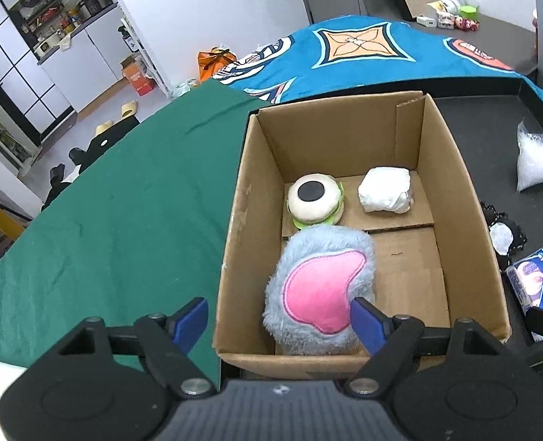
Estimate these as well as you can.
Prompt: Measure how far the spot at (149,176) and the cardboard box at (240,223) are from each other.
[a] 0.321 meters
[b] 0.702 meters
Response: a

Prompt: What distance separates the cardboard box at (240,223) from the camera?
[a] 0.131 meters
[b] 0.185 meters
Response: b

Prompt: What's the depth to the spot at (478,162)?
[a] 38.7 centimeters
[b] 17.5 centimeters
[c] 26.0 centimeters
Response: c

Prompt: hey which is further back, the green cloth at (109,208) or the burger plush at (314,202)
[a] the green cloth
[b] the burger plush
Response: a

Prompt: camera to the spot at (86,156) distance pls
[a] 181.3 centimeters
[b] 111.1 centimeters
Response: b

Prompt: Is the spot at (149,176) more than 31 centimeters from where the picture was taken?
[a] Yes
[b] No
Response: a

